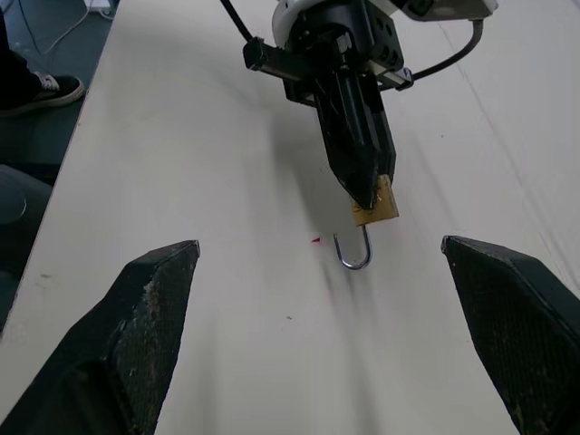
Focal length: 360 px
the brass padlock at pixel 379,207 range from camera	18 centimeters.
depth of the spot at pixel 303,296	21 centimeters.
sensor-to-spot at pixel 72,334 distance	6 centimeters.
distant one of the spot at pixel 380,370, the spot at pixel 269,50	The spot at pixel 380,370.
farther from lens, the spot at pixel 394,67 or the spot at pixel 523,221	The spot at pixel 523,221.
the spot at pixel 168,323 z-depth	8 centimeters.
